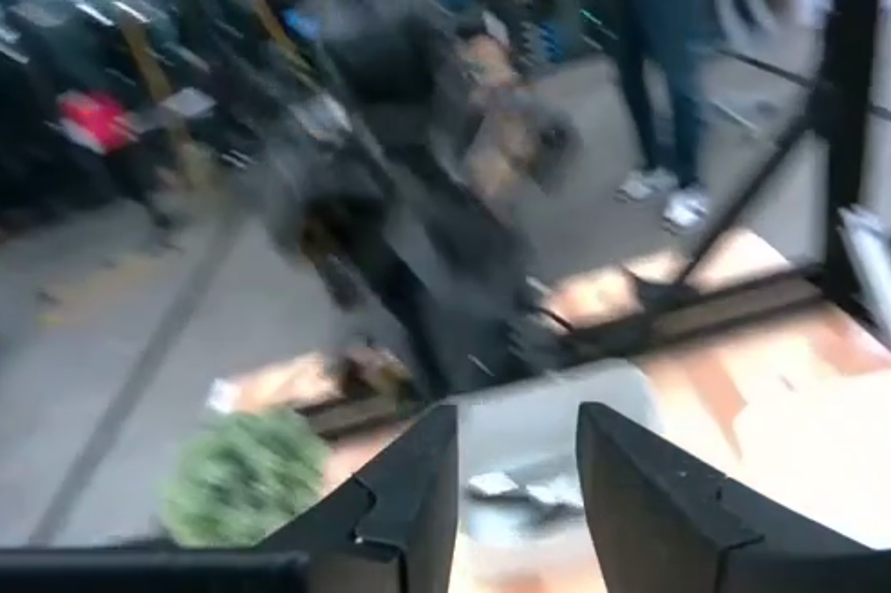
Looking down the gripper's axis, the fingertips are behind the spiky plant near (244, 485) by 31 centimetres.
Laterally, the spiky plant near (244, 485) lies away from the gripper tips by 20 centimetres left.
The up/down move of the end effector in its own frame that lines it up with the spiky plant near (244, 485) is 23 centimetres down.
